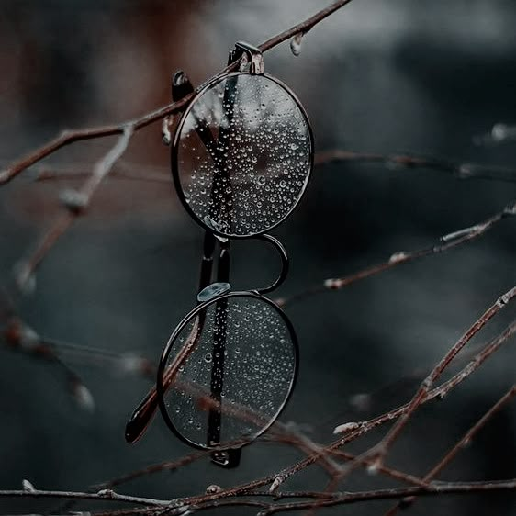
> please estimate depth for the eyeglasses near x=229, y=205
414 mm
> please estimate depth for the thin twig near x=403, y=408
391 mm
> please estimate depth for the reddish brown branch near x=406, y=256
474 mm
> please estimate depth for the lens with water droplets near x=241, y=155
417 mm
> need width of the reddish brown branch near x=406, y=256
5 mm
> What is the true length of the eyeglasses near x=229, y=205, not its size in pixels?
136 mm
